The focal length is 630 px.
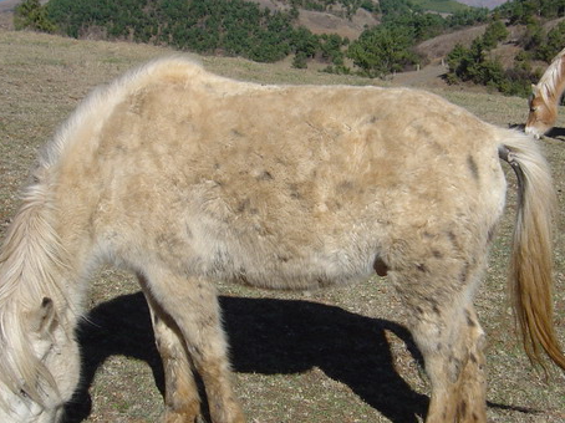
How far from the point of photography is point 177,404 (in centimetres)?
411

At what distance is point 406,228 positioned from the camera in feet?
11.1

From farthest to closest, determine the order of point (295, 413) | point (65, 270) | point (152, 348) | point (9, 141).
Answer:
point (9, 141) > point (152, 348) > point (295, 413) > point (65, 270)

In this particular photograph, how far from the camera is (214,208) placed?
3640 mm

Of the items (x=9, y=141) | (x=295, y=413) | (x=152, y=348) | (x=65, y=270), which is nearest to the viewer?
(x=65, y=270)

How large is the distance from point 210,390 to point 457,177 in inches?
76.8

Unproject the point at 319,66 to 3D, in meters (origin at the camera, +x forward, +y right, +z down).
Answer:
(46.81, 2.72, -10.62)

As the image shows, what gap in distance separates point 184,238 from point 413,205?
1301 mm

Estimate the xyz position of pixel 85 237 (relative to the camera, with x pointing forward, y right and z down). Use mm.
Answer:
(3733, -1147, 150)

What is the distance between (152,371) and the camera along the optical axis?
4.82 m

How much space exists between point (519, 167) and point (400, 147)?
29.4 inches

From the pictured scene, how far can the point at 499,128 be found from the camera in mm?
3621

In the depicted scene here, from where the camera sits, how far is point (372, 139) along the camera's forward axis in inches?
139

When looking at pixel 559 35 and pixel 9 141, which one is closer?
pixel 9 141

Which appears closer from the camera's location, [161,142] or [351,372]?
[161,142]

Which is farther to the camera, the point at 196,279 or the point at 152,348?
the point at 152,348

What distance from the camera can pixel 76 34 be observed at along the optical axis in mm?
54159

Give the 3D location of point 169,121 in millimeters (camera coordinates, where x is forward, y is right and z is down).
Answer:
(3807, -666, -533)

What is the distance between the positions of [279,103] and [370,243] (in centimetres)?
100

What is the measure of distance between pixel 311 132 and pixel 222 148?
52 cm

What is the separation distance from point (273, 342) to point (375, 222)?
2.25 m

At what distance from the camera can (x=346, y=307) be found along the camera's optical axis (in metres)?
6.05

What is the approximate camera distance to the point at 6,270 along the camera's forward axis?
3466 millimetres
